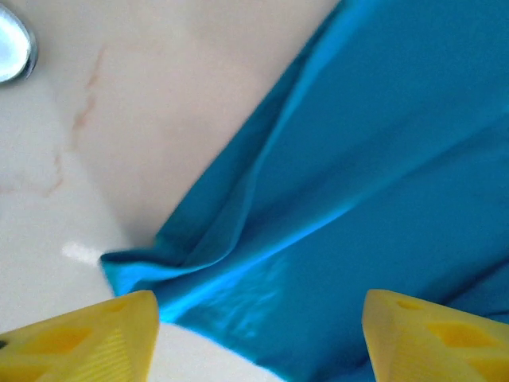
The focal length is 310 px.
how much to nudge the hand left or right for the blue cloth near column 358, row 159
Right: 6.4 centimetres.
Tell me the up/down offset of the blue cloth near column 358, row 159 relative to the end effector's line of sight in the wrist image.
Up: 0.3 centimetres.
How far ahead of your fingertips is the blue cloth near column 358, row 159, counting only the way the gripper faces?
12.0 centimetres.
